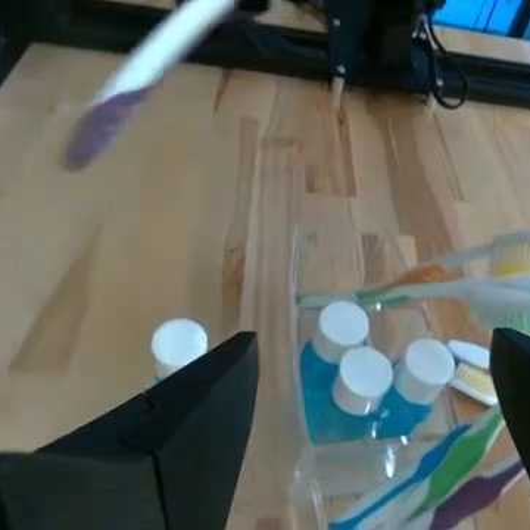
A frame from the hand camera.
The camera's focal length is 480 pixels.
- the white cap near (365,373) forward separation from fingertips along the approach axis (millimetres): 72
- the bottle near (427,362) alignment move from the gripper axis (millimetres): right by 28, down by 56
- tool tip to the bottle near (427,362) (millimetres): 102
